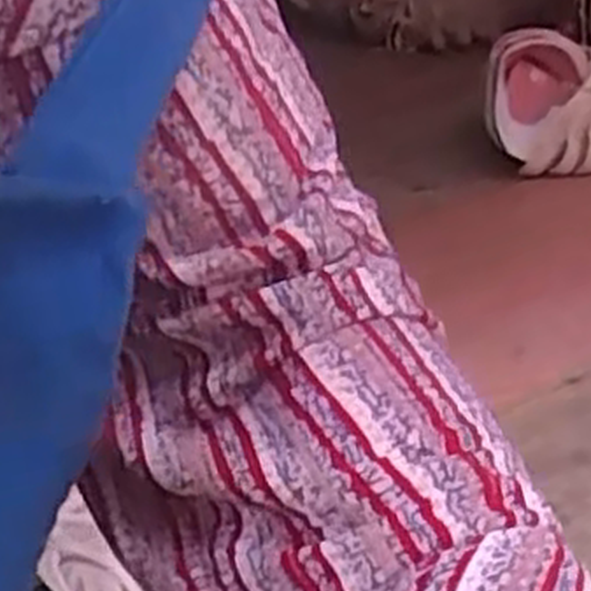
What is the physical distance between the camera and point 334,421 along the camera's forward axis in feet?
0.858

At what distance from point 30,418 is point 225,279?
69mm

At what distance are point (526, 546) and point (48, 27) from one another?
0.452 ft

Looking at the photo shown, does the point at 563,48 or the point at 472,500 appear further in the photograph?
the point at 563,48

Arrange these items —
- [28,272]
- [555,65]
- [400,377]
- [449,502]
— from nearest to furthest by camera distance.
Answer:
1. [28,272]
2. [449,502]
3. [400,377]
4. [555,65]

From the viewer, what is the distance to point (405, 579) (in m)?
0.234

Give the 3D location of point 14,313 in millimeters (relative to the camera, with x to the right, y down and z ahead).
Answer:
(-49, 3, 215)

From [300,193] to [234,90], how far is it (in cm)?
3.1

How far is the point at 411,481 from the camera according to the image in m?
0.247

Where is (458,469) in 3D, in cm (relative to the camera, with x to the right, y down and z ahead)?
(3.4, 3.7, 24.7)

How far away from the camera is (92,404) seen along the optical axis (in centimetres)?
22.8

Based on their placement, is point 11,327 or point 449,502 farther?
point 449,502

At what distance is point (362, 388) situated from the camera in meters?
0.264

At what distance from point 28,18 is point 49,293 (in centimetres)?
5.5

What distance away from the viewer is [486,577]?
8.95 inches

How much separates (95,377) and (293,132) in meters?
0.088

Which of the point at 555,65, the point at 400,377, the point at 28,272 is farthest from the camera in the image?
the point at 555,65

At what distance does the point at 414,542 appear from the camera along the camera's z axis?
9.32 inches

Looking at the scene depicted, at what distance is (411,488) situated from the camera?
244 mm

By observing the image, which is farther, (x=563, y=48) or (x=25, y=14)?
(x=563, y=48)

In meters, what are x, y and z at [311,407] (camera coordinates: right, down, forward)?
(0.004, 0.025, 0.267)

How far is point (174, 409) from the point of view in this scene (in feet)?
0.963

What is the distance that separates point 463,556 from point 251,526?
0.058 m
